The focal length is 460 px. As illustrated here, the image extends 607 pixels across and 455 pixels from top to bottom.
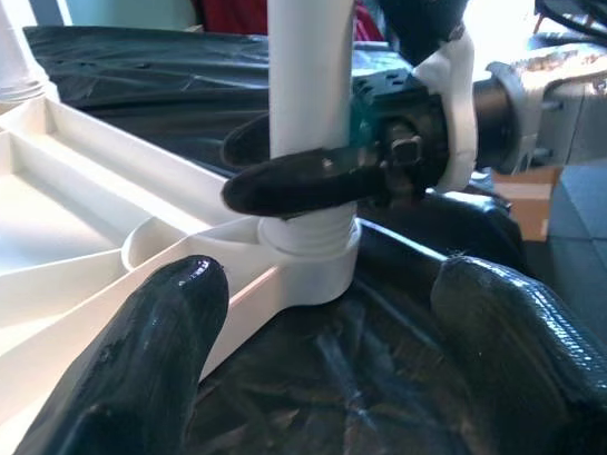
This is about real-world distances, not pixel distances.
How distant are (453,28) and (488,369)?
0.474ft

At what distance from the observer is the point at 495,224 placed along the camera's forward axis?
0.26 meters

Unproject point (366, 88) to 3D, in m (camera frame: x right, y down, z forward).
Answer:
(0.028, -0.061, 0.205)

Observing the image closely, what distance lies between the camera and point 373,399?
0.584ft

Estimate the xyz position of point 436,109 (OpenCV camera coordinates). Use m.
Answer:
(0.057, -0.050, 0.198)

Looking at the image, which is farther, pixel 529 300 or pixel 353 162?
pixel 353 162

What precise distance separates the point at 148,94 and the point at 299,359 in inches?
12.82

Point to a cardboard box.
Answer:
(525,194)

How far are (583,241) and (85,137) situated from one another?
1.10 metres

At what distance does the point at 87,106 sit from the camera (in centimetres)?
40.7

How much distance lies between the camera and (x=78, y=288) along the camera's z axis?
0.20m

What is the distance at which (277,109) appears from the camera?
0.20 metres

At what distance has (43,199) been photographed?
274 millimetres

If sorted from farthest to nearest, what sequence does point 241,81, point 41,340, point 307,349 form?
point 241,81 > point 307,349 > point 41,340

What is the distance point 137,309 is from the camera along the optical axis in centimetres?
7.2

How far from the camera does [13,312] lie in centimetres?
19.2

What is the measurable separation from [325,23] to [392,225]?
138 millimetres

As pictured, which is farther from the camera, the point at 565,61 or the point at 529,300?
the point at 565,61
